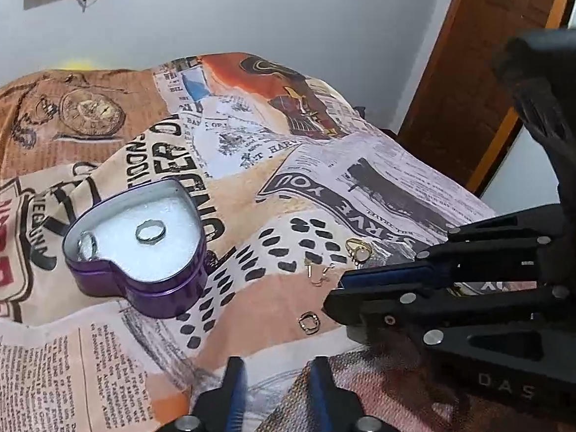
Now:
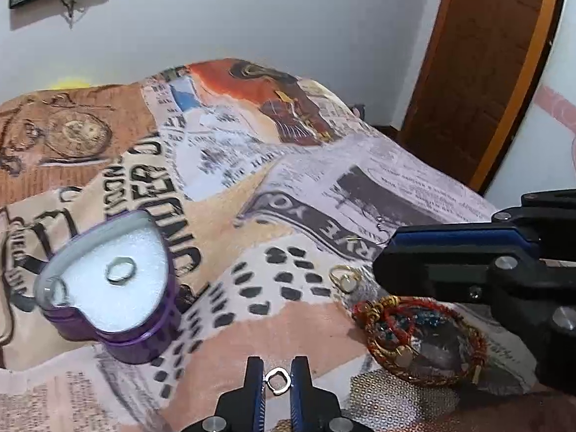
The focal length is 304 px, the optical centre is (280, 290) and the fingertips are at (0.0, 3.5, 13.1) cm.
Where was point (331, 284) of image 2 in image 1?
[347, 253]
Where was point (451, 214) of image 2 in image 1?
[448, 207]
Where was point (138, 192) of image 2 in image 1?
[160, 166]
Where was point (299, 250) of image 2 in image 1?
[320, 221]
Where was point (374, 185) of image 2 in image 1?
[379, 176]
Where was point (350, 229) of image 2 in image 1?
[360, 210]
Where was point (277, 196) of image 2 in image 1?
[297, 176]
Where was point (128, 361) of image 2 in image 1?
[155, 315]
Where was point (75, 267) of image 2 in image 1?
[104, 226]
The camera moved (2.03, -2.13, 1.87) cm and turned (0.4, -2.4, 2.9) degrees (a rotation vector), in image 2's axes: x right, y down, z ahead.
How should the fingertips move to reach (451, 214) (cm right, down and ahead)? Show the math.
In image 1: (448, 207)
Lens distortion: too large to triangulate
Depth ≈ 26.0 cm
Right of the camera ≈ 17.1 cm
Down from the camera ≈ -7.6 cm
From the fingertips = (right, down, depth) - fingertips = (17.1, -7.6, 26.0) - (0.0, 3.5, 13.1) = (17.1, -11.1, 12.9) cm
Would closing now pinch that exact spot? no
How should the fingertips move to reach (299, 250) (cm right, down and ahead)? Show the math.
In image 1: (320, 221)
Lens distortion: small
Corrected for the turn = (320, 221) rotated by (-0.4, 2.4, -2.9) degrees = (329, 221)
Disparity in x = 329 - 299 = 30 px
Pixels from centre = 329 - 280 = 49 px
Depth = (focal length × move right - pixels from centre × move ahead) / disparity = (304 × 2.03 - 49 × 1.87) / 30 = (617.12 - 91.63) / 30 = 525.49 / 30 = 17.5 cm
Right of the camera = (x - centre x) × depth / focal length = (299 - 280) × 17.5 / 304 = 1.1 cm
Down from the camera = (y - centre y) × depth / focal length = (250 - 290) × 17.5 / 304 = -2.3 cm
From the fingertips = (right, down, depth) - fingertips = (1.1, -2.3, 17.5) - (0.0, 3.5, 13.1) = (1.1, -5.8, 4.4) cm
Would closing now pinch that exact spot? no
